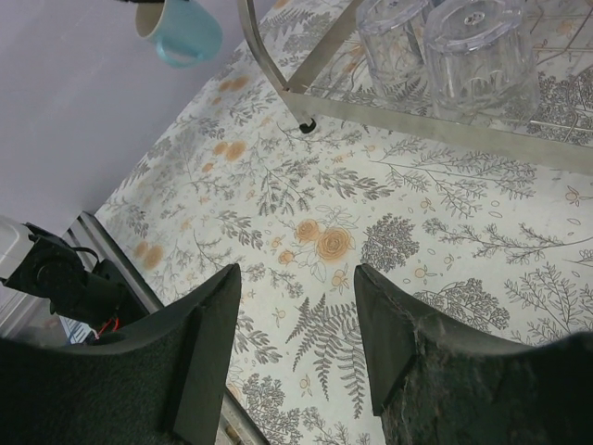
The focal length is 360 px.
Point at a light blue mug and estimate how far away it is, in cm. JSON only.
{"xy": [186, 34], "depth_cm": 49.9}
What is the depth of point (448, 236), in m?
0.326
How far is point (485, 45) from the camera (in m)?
0.240
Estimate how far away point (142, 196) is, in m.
0.638
